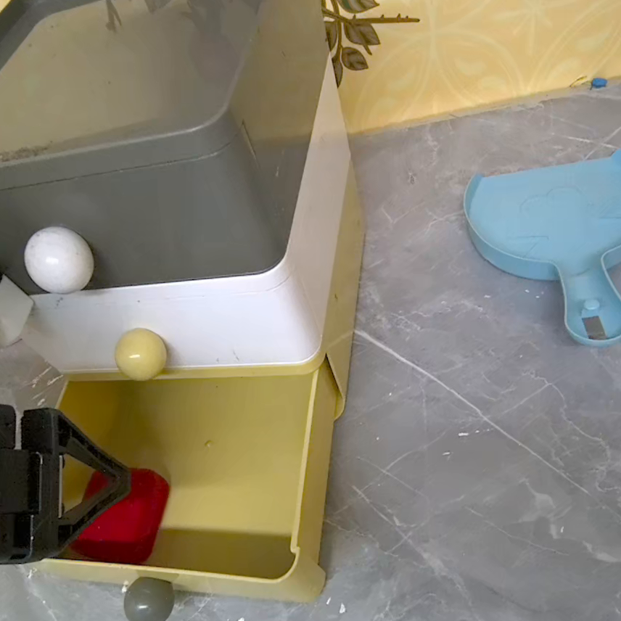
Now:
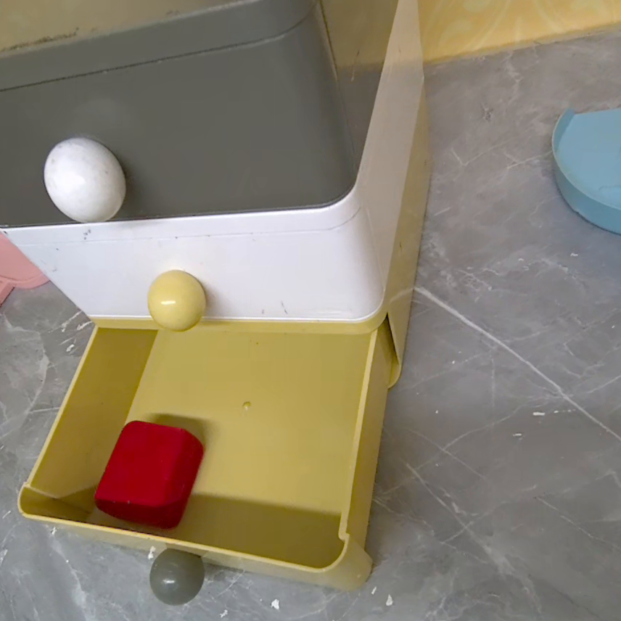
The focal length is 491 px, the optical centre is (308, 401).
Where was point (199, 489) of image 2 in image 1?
[168, 523]
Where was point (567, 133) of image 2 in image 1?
[477, 194]
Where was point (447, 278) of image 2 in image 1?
[382, 321]
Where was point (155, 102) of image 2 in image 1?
[118, 200]
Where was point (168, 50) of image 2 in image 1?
[127, 164]
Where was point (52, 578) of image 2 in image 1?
[30, 619]
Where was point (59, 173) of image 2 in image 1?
[37, 256]
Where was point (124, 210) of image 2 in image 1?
[92, 282]
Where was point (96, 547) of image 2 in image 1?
[71, 586]
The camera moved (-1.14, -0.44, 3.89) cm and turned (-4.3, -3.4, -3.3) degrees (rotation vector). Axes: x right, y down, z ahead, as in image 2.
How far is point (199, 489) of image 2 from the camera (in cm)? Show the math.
Match in image 1: (168, 523)
Lens distortion: small, but non-square pixels can throw off triangulation
Depth ≈ 31.8 cm
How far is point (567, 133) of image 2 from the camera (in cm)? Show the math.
Match in image 1: (477, 194)
Lens distortion: small, but non-square pixels can throw off triangulation
Depth ≈ 36.8 cm
